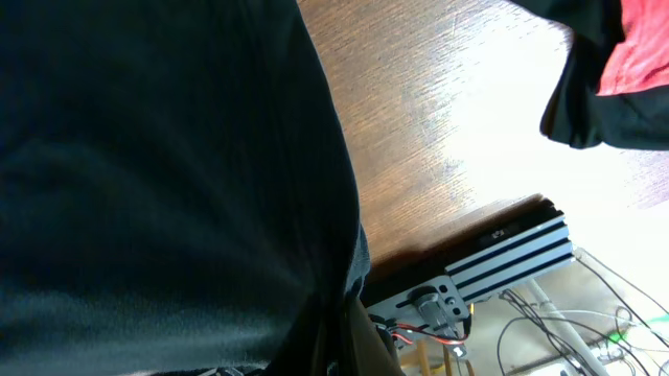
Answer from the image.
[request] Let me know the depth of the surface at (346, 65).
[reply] ~21.2cm
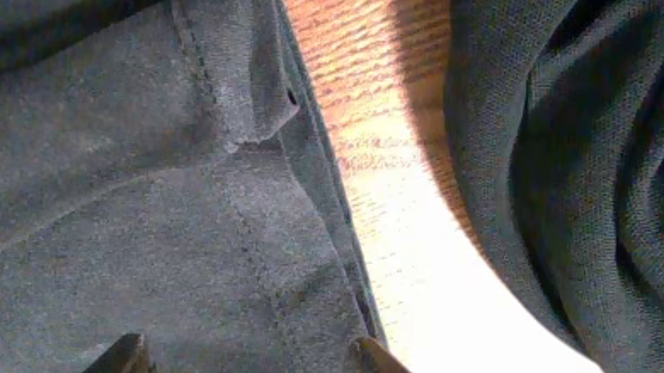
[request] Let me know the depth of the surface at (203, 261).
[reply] ~15.6cm
